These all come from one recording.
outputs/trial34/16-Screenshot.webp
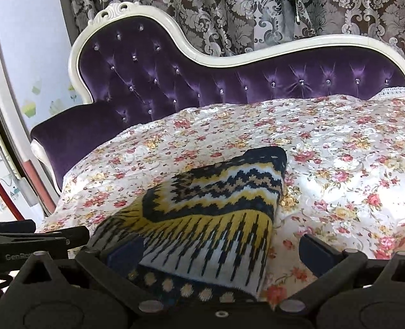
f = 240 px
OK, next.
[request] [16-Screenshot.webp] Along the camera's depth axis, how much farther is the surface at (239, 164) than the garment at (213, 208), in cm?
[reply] 7.0
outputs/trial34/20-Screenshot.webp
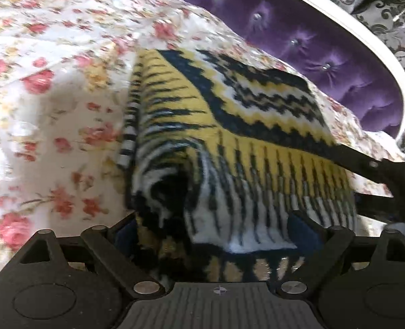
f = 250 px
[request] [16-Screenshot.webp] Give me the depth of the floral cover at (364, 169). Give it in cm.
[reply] 30.0
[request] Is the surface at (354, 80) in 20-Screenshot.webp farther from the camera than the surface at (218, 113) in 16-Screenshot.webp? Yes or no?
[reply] No.
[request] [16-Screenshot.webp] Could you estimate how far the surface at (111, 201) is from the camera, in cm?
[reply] 41.8
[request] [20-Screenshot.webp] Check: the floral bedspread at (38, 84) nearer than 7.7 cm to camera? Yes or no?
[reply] No.
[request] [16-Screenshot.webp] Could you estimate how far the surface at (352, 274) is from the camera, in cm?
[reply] 6.2
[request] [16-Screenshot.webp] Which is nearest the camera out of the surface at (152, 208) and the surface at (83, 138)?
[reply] surface at (152, 208)
